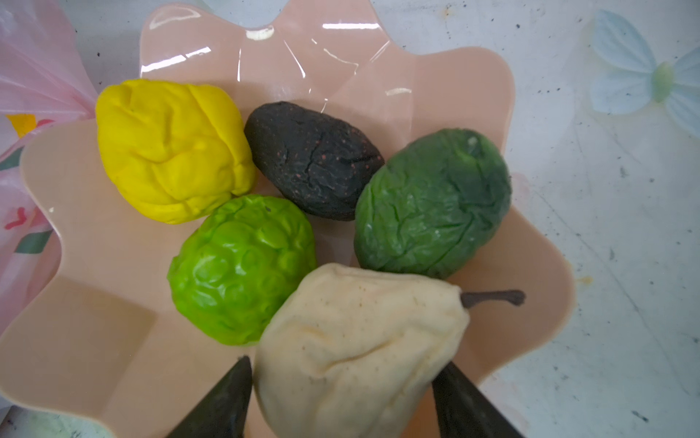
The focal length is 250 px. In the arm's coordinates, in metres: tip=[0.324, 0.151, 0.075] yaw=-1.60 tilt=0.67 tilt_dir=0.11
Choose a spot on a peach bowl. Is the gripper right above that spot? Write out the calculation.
Peach bowl: pixel (103, 354)
Going straight down, the gripper lands at: (340, 372)
Offset right in the image ≈ -0.122 m
Offset up in the image ≈ -0.001 m
Image right, in the arm's axes = (cos(yaw), sin(yaw)) = (cos(-1.60), sin(-1.60)) = (-0.029, -1.000)
Image up, in the arm's axes = (-sin(yaw), cos(yaw)) = (1.000, -0.029)
Move = offset right × image right + offset up × image up = -0.122 × (-0.029, -1.000) + (-0.001) × (1.000, -0.029) = (0.003, 0.122) m
Target = tip + move = (0.324, 0.151) + (0.003, 0.122) = (0.327, 0.273) m
Length of the move = √(0.003² + 0.122²) = 0.122 m
Lined up (within 0.02 m)? 0.122 ≥ 0.02, so no
